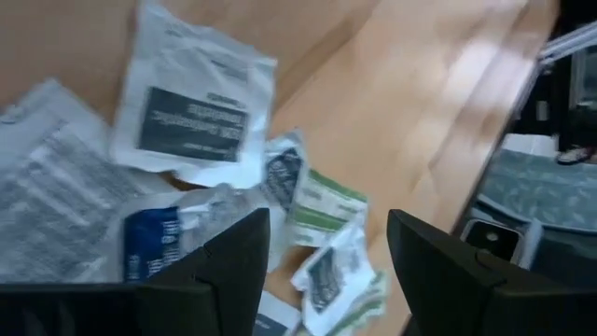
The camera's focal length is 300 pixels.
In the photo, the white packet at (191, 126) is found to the left of the gripper.
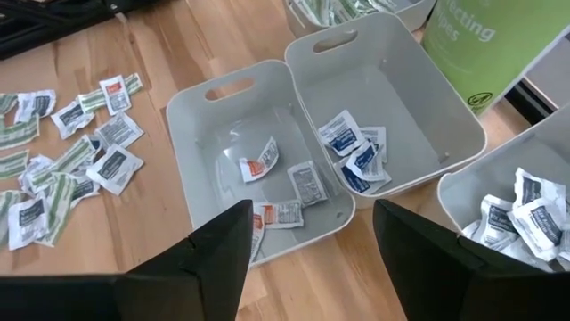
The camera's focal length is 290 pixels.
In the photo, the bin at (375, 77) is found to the right of the gripper.
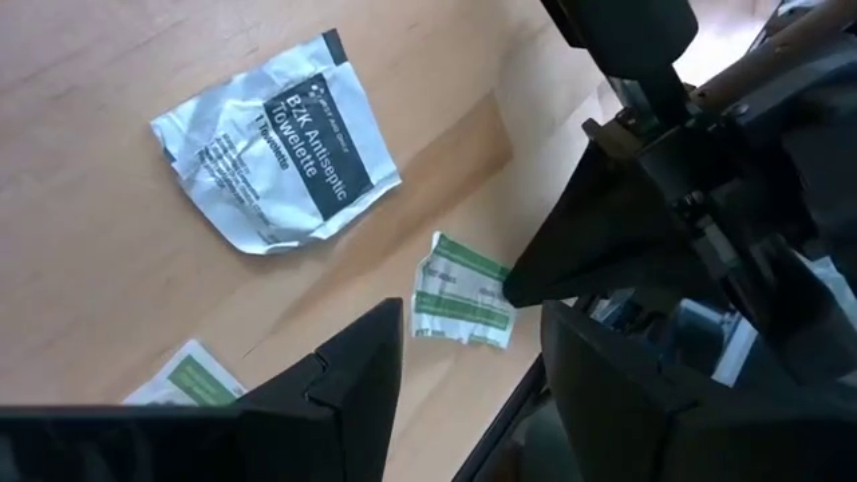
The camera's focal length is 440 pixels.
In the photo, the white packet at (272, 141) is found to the left of the gripper.
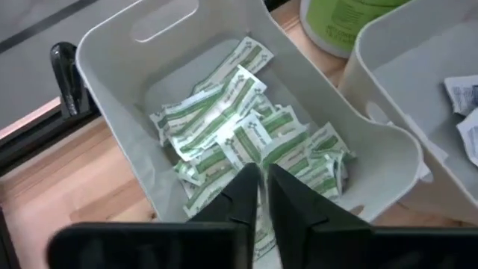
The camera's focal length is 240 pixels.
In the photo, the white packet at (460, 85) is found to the right of the gripper.
